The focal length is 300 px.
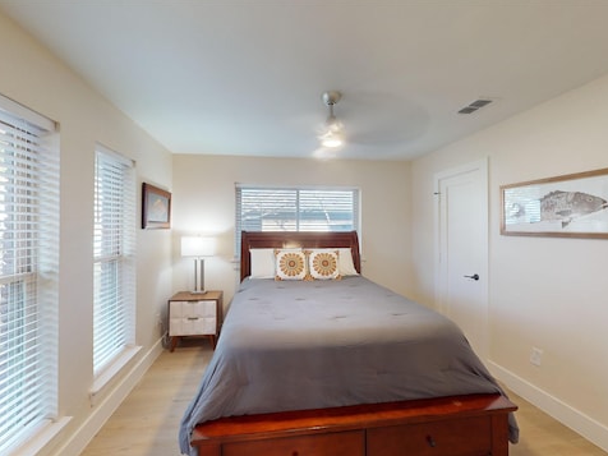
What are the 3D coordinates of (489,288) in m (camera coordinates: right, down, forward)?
(1.71, 0.56, 2.85)

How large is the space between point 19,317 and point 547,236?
339 centimetres

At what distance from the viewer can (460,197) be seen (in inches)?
130

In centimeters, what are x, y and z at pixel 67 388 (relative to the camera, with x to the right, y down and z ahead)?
(-139, 94, 172)

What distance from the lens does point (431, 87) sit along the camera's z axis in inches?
81.9

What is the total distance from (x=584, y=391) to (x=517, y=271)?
0.88m

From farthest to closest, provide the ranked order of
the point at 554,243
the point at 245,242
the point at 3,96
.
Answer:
the point at 245,242 → the point at 554,243 → the point at 3,96

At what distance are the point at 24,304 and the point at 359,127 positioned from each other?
273 cm

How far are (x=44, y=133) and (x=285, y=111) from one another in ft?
5.21

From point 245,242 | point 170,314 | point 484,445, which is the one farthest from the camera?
point 245,242

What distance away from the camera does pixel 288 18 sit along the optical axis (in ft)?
4.49

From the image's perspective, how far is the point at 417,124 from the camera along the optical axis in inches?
110

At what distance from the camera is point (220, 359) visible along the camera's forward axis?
1580mm

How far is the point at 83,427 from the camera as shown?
1835mm

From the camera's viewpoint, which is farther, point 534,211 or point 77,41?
point 534,211

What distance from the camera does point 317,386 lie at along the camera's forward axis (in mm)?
1588

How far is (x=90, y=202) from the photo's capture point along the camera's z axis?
1973mm

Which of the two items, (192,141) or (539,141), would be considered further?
(192,141)

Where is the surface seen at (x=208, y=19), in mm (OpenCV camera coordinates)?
(-439, -952, 1362)

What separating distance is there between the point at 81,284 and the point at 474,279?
3.34 meters

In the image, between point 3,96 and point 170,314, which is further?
point 170,314

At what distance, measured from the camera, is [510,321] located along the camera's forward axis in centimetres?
263

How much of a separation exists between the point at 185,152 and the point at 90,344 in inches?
98.7
